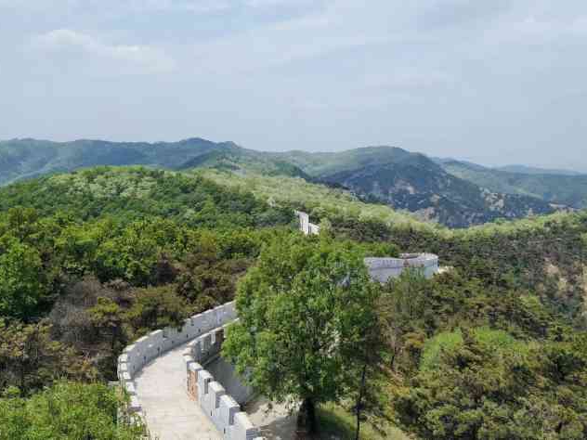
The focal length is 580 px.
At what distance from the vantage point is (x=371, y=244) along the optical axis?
182 feet

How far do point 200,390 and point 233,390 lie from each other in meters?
6.06

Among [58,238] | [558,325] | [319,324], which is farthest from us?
[558,325]

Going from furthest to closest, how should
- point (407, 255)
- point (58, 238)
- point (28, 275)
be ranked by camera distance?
point (407, 255), point (58, 238), point (28, 275)

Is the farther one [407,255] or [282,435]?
[407,255]

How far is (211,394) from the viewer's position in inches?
637

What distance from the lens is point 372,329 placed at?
2004 centimetres

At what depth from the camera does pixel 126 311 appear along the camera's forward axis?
2278 cm

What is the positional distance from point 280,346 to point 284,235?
93.9ft

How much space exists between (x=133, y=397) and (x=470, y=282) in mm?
35860

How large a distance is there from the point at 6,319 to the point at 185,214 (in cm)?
5084

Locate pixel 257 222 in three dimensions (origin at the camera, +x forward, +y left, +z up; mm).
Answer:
(72591, 4503, -299)

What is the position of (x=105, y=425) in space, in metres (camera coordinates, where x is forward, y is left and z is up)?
(10.68, 3.49, -3.82)

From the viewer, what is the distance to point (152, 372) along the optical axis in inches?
783

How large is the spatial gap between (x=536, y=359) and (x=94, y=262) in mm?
20154

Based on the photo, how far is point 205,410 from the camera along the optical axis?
657 inches

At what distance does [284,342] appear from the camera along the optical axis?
61.4 ft

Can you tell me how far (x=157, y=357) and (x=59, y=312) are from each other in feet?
15.0

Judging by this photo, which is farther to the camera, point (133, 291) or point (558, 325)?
point (558, 325)

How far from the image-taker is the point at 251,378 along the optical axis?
1907 centimetres

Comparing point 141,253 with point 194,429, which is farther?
point 141,253

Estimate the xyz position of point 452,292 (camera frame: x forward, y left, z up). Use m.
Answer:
(39.46, -10.87, -4.98)

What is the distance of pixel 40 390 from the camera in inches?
690
